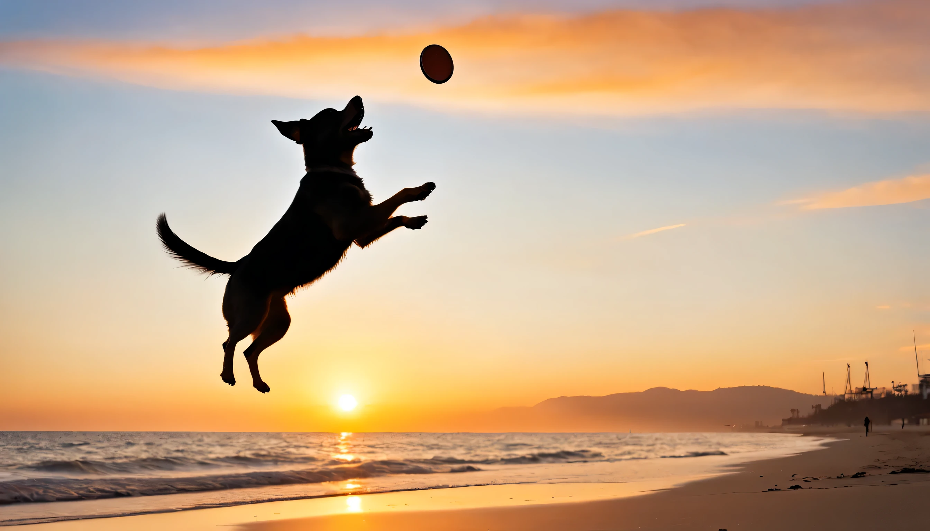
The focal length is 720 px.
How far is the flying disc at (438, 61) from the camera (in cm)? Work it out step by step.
Edge pixels: (436, 44), (436, 83)
Actual span ~ 20.0 cm
Span in the image = 83 - 44 = 39 px
Distance from the camera = focal length * actual span / span in the image = 720 * 20.0 / 39 = 369.2 cm
